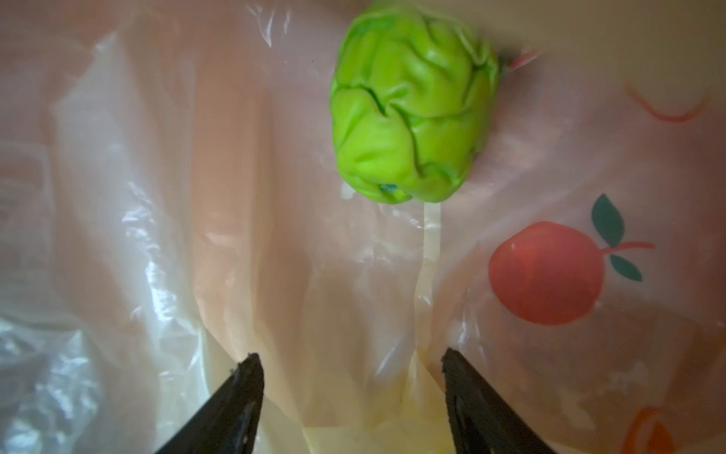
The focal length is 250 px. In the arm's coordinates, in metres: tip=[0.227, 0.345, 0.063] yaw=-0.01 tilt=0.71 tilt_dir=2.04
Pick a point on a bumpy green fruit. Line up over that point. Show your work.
Bumpy green fruit: pixel (412, 106)
Spot straight below the gripper: (378, 336)
Offset right in the picture ≈ 0.027 m
Offset up in the picture ≈ 0.085 m
Picture right, in the arm's axes = (cos(yaw), sin(yaw)) = (cos(-0.01), sin(-0.01)) = (1.000, -0.010)
Picture up, in the arm's axes = (-sin(yaw), cos(yaw)) = (0.010, 1.000)
Move = offset right × picture right + offset up × picture up = 0.027 × (1.000, -0.010) + 0.085 × (0.010, 1.000) = (0.028, 0.085) m
Goal = tip + move = (0.227, 0.345) + (0.028, 0.085) = (0.255, 0.430) m
Length of the move = √(0.028² + 0.085²) = 0.089 m
Lined up before the move (within 0.02 m)? 0.089 ≥ 0.02, so no
